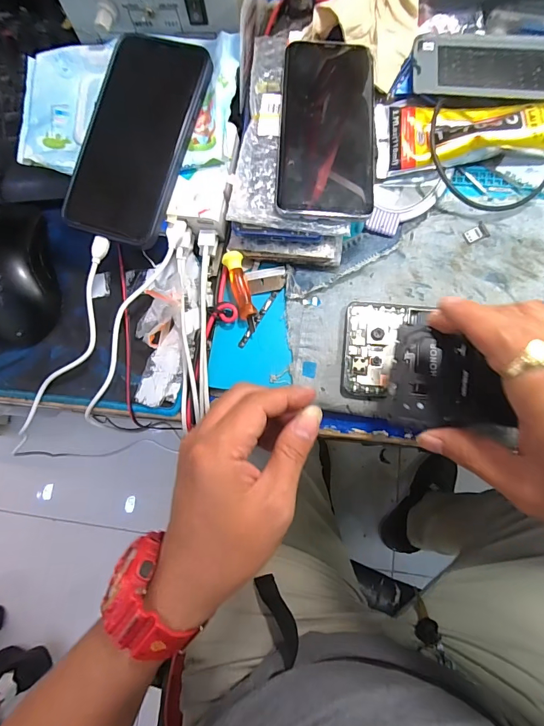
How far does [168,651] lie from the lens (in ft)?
0.73

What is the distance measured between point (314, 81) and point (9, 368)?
352 millimetres

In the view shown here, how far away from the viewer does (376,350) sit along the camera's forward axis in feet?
0.95

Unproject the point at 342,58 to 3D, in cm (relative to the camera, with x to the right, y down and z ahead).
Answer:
(5.8, -25.1, 31.4)

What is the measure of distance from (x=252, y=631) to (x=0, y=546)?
1158mm

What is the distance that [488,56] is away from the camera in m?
0.31

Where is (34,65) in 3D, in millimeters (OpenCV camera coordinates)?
(-202, -252, 323)

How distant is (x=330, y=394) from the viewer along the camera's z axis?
293 mm

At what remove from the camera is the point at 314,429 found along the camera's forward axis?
0.794 feet

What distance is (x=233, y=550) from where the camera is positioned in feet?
0.69

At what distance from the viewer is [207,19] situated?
0.30 metres

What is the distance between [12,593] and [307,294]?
1509mm

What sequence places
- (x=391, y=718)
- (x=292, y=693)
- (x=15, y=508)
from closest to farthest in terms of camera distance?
1. (x=391, y=718)
2. (x=292, y=693)
3. (x=15, y=508)

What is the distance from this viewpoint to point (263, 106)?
0.31 meters

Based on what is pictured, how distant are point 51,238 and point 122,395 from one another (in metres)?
0.16

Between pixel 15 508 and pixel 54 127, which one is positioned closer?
pixel 54 127

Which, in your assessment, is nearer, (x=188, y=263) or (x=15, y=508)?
(x=188, y=263)

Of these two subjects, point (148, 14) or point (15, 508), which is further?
point (15, 508)

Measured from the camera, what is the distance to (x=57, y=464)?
132.8cm

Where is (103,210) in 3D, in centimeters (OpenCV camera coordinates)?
(-13.5, -12.2, 30.5)

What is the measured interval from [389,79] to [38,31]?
32.2 cm

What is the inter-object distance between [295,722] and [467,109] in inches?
19.80

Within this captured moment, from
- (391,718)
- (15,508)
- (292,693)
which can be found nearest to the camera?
(391,718)
